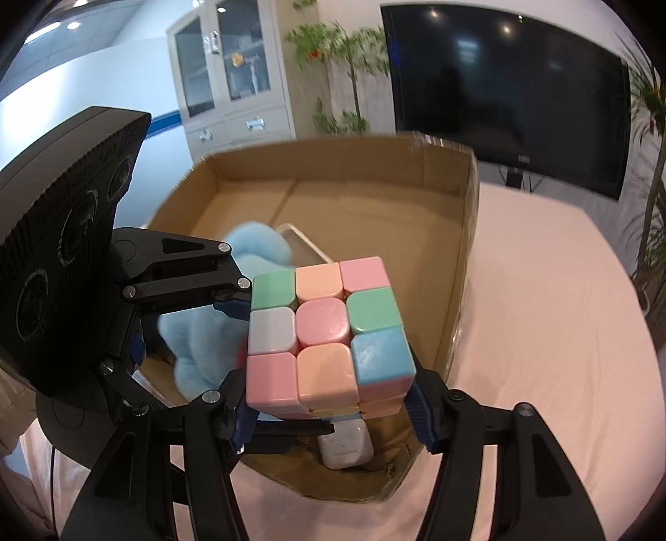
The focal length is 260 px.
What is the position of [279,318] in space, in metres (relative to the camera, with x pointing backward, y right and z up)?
(-0.090, -0.018, -0.015)

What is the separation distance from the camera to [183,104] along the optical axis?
3.613 ft

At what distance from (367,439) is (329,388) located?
0.14 meters

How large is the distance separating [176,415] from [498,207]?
2.202 ft

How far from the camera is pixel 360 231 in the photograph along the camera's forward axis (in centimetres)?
30.1

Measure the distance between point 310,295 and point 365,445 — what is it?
147 mm

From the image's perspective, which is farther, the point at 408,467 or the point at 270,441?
the point at 408,467

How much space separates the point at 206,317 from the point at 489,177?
132.1cm

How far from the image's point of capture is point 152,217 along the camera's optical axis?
324mm

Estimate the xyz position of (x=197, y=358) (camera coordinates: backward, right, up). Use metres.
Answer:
(-0.183, -0.110, -0.068)

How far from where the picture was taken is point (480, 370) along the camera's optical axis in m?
0.23

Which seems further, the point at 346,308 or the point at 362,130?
the point at 362,130

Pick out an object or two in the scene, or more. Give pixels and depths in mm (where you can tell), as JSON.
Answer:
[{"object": "small white earbud case", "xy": [346, 445], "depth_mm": 167}, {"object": "box", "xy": [466, 266]}, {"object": "pink tablecloth", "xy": [541, 316], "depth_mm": 261}, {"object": "plush", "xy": [200, 333], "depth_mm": 182}, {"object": "cube", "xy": [329, 337], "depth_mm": 82}, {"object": "black screen", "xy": [500, 88], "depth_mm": 592}]

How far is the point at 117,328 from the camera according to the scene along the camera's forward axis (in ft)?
0.24

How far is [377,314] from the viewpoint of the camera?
0.09 metres

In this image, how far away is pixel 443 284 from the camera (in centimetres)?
24.1

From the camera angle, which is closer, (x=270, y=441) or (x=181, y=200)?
(x=270, y=441)

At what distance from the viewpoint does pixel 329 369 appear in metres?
0.08
